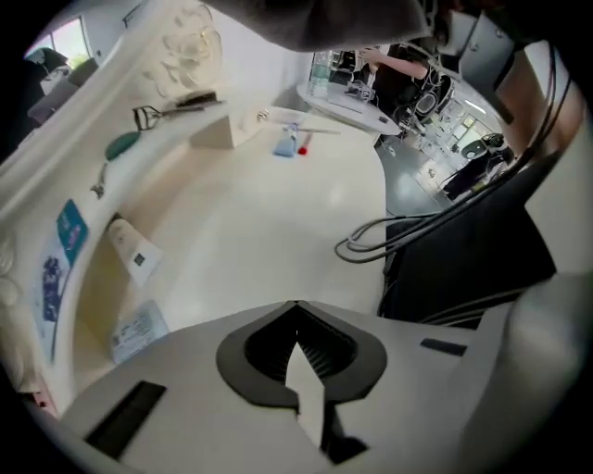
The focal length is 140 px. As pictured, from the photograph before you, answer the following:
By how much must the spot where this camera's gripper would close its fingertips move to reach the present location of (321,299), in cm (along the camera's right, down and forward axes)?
(2.0, 1.7, 3.3)

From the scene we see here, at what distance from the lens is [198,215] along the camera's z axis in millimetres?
166

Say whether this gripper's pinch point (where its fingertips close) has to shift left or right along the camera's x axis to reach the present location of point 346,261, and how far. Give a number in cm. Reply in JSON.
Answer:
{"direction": "right", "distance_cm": 5.3}

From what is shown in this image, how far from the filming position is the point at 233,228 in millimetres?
165

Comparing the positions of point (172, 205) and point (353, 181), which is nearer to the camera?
point (172, 205)

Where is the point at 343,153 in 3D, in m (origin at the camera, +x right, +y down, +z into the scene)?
(0.101, -0.173, 0.262)

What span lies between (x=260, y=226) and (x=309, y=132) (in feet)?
0.877

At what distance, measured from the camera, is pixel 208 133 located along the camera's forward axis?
0.202 m

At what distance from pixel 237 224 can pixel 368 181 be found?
0.232 meters

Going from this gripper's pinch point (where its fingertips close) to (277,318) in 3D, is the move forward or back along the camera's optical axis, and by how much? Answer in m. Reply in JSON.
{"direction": "back", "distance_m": 0.031}

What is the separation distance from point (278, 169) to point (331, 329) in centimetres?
22.3

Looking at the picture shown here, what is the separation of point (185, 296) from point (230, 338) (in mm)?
113

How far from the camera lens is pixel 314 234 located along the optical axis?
17.4cm

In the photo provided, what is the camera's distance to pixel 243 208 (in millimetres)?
178

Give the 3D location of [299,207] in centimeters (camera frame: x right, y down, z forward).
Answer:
(0.6, -3.7, 18.8)

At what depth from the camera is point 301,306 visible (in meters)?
0.094

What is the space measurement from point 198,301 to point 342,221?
0.200 m

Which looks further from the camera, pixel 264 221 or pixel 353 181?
pixel 353 181

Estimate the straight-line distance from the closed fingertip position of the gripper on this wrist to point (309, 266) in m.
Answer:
0.051

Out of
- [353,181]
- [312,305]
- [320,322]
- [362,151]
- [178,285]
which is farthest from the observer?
[362,151]

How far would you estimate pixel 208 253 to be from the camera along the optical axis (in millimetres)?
148

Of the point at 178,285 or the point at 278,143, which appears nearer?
the point at 178,285

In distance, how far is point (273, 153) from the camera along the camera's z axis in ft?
0.765

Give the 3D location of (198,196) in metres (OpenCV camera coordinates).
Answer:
(-0.142, -0.056, 0.178)

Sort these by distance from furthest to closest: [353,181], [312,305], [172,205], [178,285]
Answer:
[353,181]
[172,205]
[178,285]
[312,305]

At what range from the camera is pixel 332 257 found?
0.164 meters

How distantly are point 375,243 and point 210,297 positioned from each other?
8.40 inches
